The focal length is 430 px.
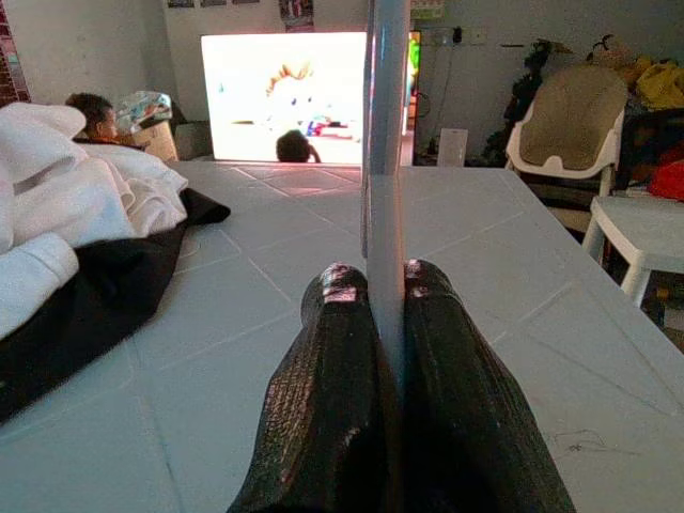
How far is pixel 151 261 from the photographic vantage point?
1.017 ft

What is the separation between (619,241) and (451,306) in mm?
1262

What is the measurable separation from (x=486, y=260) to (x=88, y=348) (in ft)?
1.032

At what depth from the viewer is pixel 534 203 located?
0.550m

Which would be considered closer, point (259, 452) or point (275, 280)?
point (259, 452)

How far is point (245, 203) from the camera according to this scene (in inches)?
21.06

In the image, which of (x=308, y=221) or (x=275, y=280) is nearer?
(x=275, y=280)

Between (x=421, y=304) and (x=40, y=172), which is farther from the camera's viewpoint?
(x=40, y=172)

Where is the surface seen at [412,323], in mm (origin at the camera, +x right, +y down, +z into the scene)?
(12, 12, 72)

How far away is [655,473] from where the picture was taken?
0.619ft

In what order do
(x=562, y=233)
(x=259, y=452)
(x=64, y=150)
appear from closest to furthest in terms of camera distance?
(x=259, y=452) < (x=64, y=150) < (x=562, y=233)

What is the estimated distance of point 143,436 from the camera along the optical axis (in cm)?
20.3

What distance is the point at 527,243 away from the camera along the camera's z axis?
428 millimetres

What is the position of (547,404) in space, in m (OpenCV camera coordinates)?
(0.108, 0.081, 0.226)

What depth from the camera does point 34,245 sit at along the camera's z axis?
255 millimetres

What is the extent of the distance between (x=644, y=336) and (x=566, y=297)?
0.185 feet

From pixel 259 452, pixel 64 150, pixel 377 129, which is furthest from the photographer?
pixel 64 150

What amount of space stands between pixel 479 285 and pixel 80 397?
0.277 m

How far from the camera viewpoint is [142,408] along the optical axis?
0.218 m

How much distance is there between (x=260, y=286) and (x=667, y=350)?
0.277 m

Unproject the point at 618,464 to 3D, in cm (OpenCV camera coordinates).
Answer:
(12.4, 9.6, 19.3)

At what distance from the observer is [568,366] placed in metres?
0.254

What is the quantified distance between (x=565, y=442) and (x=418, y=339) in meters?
0.182
